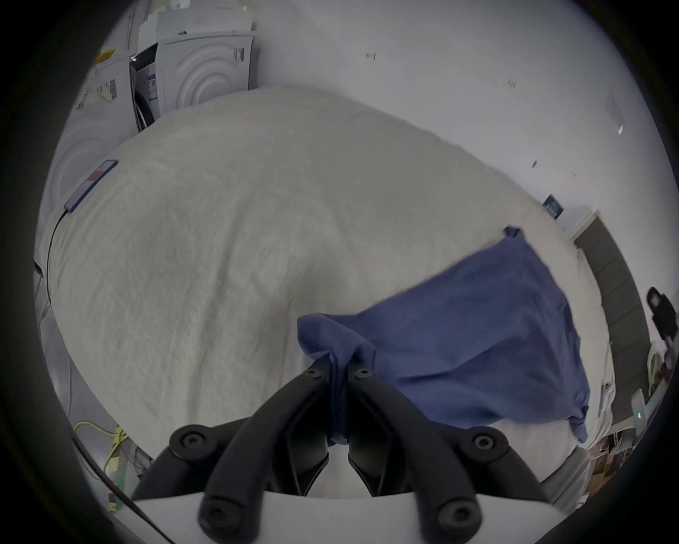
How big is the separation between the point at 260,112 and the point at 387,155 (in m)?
0.347

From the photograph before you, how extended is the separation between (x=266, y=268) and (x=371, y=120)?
0.628 meters

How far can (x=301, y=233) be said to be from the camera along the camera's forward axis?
0.209 m

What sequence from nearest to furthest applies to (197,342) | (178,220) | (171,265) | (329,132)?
1. (197,342)
2. (171,265)
3. (178,220)
4. (329,132)

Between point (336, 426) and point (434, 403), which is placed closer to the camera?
point (336, 426)

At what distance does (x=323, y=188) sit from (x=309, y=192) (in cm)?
2.2

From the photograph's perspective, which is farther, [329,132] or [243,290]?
[329,132]

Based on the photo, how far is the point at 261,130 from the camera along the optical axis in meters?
0.323

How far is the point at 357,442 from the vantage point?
0.074 m

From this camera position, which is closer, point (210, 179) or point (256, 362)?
point (256, 362)

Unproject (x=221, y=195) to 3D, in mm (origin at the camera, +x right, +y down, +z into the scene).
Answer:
(-150, -98, 214)

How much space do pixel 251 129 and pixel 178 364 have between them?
0.425 metres

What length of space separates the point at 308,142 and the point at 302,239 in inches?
9.46

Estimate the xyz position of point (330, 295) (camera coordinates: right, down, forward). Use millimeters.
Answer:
(-9, 21, 182)

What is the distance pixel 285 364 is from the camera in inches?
5.68

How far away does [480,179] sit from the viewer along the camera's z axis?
49.9 cm

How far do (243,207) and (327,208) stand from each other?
0.332 ft

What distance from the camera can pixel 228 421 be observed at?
109mm

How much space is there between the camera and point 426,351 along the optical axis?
0.561ft

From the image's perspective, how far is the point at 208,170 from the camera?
234 mm

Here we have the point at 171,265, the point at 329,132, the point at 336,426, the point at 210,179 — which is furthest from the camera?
the point at 329,132

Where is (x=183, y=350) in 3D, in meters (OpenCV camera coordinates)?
(-0.129, 0.064, 0.125)

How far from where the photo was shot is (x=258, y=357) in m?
0.141
